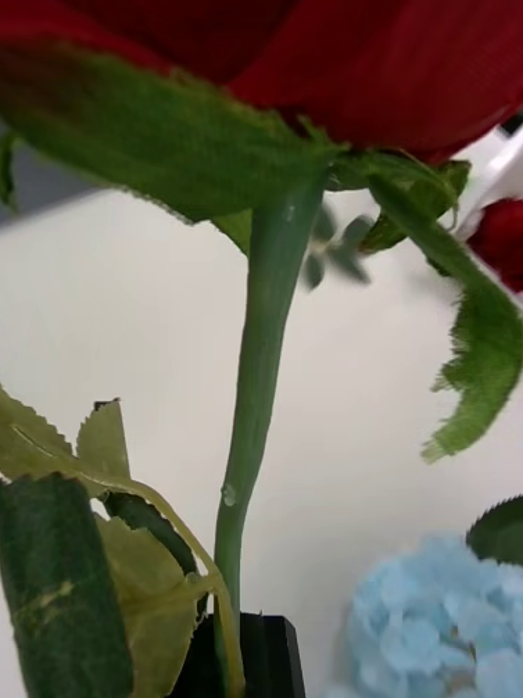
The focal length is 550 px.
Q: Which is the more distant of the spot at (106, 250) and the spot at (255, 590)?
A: spot at (106, 250)
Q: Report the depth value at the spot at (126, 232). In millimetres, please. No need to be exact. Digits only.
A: 489
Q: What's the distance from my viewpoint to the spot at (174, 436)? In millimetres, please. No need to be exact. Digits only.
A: 400
